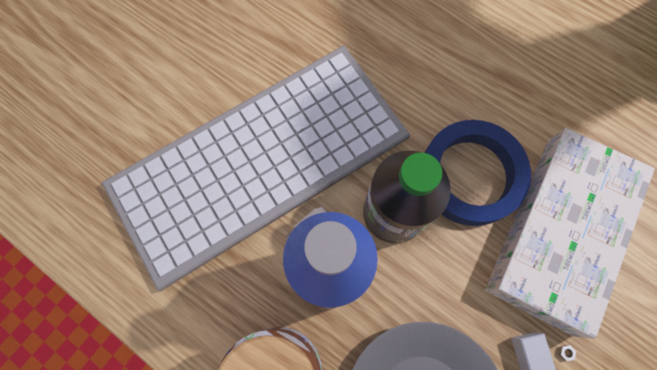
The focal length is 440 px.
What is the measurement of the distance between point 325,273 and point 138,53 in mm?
394

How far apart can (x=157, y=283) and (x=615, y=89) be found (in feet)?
1.762

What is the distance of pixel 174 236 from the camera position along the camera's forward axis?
17.36 inches

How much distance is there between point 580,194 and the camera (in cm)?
42.9

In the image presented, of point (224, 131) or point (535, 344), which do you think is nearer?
point (535, 344)

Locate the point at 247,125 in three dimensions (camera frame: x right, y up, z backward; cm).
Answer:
(-8.7, 6.4, -47.6)

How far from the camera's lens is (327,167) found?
460 millimetres

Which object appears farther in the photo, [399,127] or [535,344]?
[399,127]

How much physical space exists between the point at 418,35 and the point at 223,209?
0.300 metres

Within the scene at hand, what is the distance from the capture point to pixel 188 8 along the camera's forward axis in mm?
532

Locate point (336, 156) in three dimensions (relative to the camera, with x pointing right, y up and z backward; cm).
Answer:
(0.9, 3.0, -46.4)

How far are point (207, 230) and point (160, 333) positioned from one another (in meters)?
0.109

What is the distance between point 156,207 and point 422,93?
0.312 meters

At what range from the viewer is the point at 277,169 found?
463 millimetres

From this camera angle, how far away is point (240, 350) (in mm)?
333

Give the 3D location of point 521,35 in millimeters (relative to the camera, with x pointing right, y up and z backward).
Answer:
(227, 175, -522)

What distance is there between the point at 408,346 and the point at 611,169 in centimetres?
26.2

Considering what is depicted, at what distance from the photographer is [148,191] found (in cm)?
45.3

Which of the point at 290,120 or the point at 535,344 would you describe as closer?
the point at 535,344

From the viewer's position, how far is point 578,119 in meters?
0.493

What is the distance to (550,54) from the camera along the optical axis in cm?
51.5
